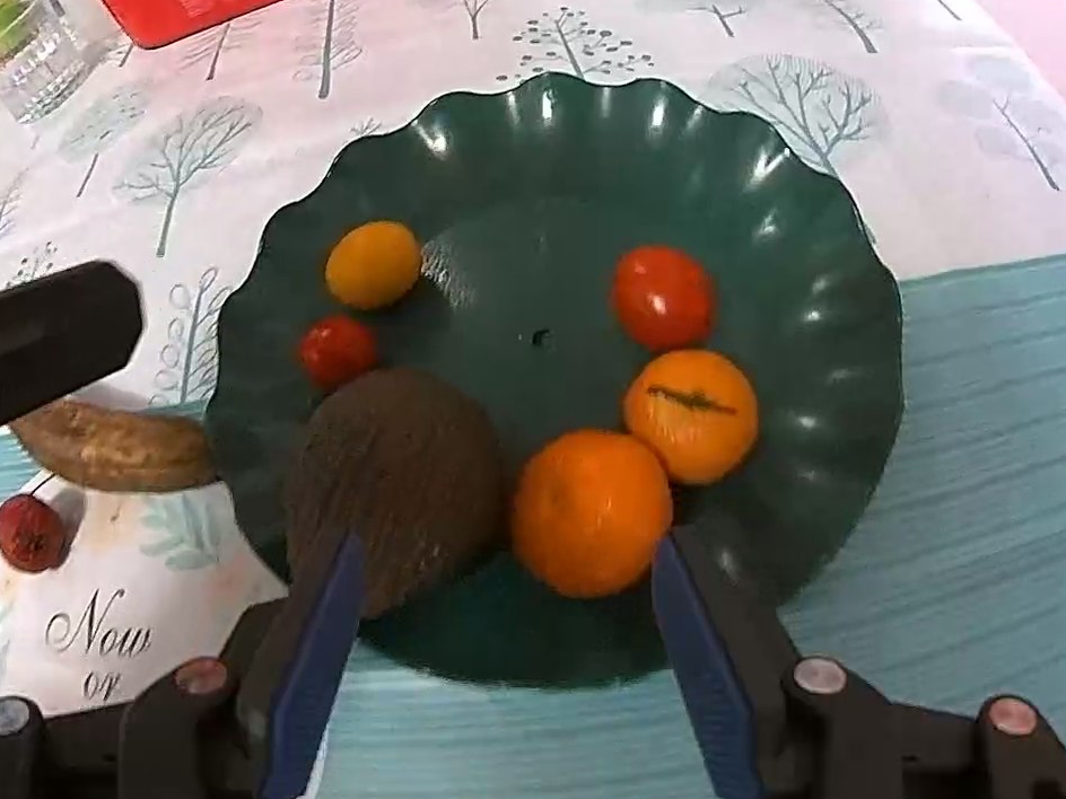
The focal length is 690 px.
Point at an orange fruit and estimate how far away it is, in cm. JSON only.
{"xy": [590, 510], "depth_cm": 17.6}
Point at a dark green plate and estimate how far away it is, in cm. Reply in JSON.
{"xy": [526, 189], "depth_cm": 27.6}
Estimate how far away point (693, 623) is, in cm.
9.2
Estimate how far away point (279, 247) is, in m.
0.265
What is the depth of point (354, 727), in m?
0.192
